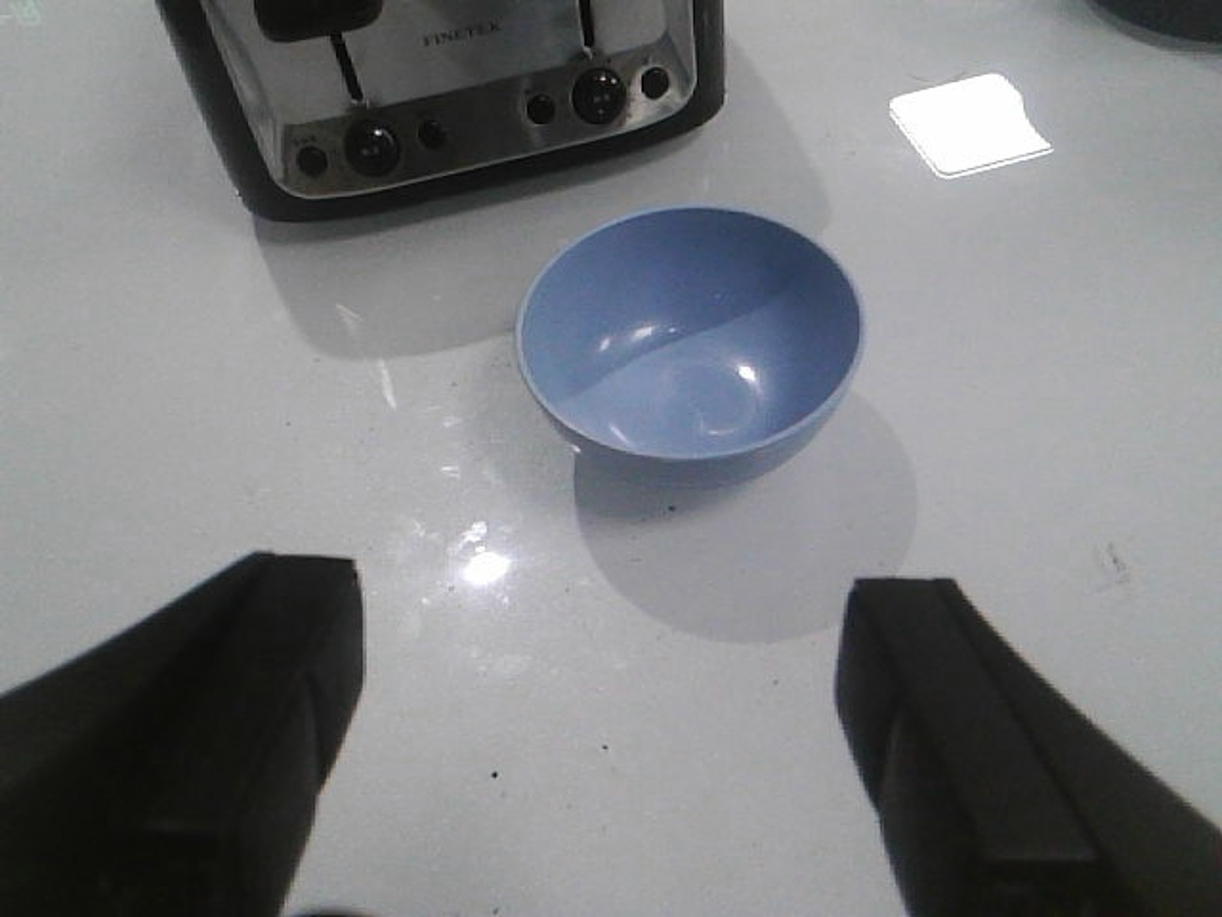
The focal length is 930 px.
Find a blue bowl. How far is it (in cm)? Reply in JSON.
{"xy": [690, 335], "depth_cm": 42.3}
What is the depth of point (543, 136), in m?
0.479
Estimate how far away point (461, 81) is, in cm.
45.7
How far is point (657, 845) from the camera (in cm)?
30.0
